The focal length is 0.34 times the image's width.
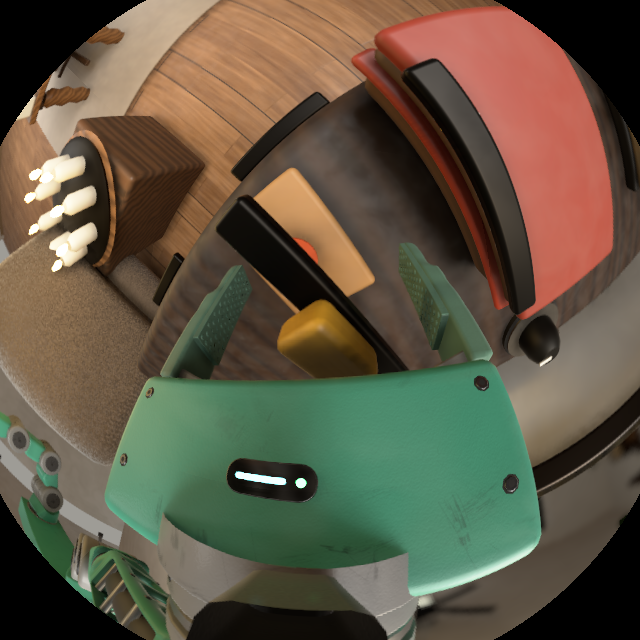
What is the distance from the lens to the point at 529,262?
3.31 inches

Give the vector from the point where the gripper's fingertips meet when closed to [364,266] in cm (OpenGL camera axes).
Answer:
(4.4, 1.7, -6.6)

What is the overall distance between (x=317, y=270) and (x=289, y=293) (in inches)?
0.62

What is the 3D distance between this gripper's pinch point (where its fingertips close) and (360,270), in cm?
7.9

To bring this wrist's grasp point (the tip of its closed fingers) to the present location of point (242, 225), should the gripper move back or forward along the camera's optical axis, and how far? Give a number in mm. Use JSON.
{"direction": "back", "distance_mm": 67}

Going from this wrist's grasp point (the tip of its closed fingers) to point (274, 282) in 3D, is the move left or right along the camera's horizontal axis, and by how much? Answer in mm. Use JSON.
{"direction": "left", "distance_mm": 19}

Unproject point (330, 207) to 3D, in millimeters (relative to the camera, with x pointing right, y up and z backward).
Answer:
(10, 103, -183)

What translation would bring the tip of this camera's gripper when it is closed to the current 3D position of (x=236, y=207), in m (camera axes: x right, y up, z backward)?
(-0.031, 0.006, 0.072)

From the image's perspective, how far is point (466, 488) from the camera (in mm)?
25

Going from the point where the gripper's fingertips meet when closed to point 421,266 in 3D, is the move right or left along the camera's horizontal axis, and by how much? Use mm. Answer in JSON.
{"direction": "right", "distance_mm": 52}

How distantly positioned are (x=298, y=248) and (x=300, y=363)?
48 millimetres

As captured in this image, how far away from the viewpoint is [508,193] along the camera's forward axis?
0.214 ft

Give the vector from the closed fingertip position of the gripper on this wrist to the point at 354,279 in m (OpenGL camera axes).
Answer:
(0.035, 0.005, -0.075)

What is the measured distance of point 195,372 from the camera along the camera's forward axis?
90 millimetres

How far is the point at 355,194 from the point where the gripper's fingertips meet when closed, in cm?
8.9

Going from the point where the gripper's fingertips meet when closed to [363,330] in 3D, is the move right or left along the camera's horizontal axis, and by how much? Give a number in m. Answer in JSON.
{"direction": "right", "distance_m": 0.021}

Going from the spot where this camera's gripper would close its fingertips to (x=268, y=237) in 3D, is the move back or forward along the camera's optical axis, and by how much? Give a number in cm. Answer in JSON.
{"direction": "back", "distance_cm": 6.5}

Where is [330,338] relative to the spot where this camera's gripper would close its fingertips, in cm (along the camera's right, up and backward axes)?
(0.4, -4.3, 5.9)

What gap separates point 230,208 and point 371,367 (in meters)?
0.089

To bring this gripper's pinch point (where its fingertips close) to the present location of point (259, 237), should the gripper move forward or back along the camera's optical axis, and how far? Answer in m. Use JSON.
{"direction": "back", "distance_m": 0.064}
